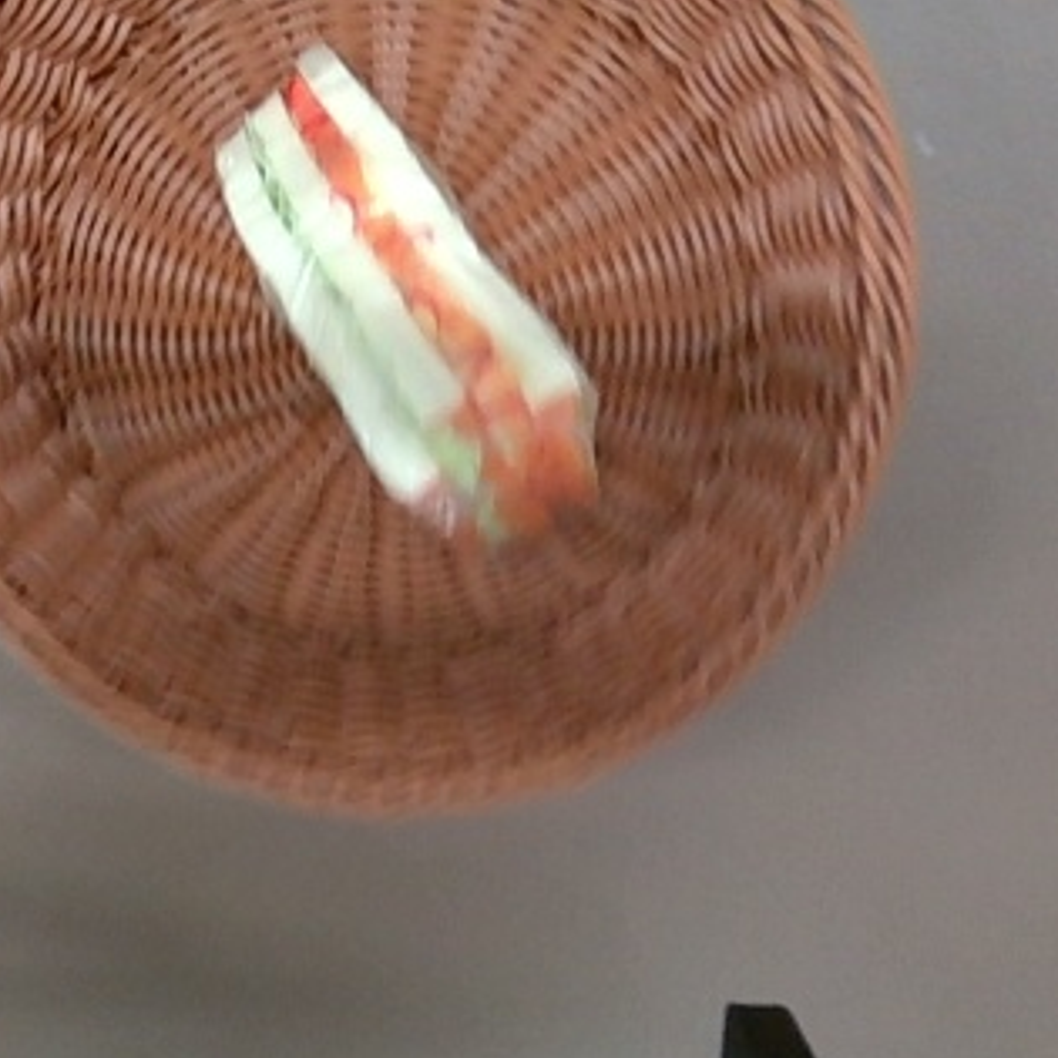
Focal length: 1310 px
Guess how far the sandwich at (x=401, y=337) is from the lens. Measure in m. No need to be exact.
0.31 m
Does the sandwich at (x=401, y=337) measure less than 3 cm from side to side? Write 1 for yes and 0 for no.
0
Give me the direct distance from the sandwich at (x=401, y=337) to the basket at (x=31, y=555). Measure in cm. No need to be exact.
16 cm
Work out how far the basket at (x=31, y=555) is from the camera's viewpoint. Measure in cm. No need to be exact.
40 cm
